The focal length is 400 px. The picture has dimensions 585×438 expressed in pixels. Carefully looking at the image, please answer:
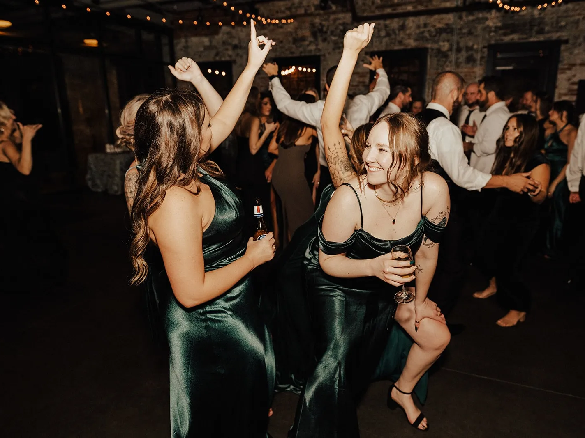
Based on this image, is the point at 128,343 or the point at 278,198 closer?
the point at 128,343

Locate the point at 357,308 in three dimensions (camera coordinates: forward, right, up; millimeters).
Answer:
(1549, 257, -352)

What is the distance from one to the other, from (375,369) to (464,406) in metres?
0.49

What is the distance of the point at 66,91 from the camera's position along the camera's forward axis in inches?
312

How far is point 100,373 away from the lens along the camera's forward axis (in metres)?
2.36

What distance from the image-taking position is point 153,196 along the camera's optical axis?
1.14 m

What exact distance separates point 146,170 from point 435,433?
171cm

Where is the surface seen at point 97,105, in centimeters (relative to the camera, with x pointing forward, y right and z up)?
(862, -417, 243)

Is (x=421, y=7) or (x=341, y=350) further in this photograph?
(x=421, y=7)

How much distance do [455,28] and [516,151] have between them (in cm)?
557

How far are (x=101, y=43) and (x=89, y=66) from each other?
21.7 inches

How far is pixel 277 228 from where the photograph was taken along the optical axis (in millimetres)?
4548

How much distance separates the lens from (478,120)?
16.6 ft

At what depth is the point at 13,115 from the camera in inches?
120

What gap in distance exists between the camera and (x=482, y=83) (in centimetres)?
472

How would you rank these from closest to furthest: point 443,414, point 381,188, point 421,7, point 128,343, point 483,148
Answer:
1. point 381,188
2. point 443,414
3. point 128,343
4. point 483,148
5. point 421,7

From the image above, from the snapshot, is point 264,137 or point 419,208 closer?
point 419,208

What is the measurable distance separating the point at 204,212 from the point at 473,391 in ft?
5.85

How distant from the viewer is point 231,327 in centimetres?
139

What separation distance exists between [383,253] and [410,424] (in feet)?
3.25

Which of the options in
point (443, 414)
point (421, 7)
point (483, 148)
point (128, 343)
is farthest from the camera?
point (421, 7)

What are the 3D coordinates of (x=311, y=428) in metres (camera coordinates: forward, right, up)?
(1.57, 0.08, -0.83)

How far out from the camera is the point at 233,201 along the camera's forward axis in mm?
1339
